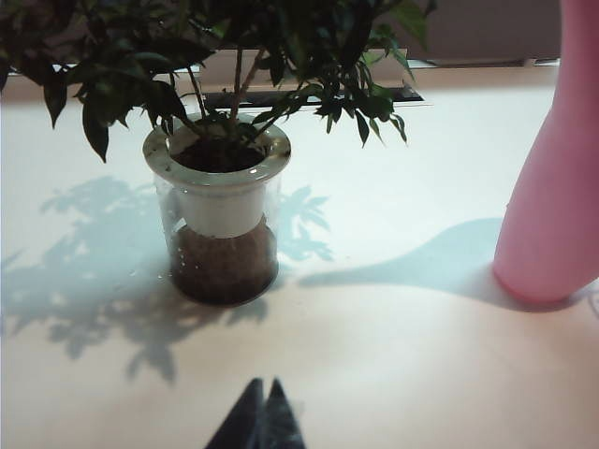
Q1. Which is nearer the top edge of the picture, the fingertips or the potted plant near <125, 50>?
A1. The potted plant near <125, 50> is closer to the top edge than the fingertips.

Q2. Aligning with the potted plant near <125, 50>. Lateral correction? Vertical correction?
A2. The lateral and vertical move bringing the gripper in line with the potted plant near <125, 50> is 76 mm left and 54 mm up.

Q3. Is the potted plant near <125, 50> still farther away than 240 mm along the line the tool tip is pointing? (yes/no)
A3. No

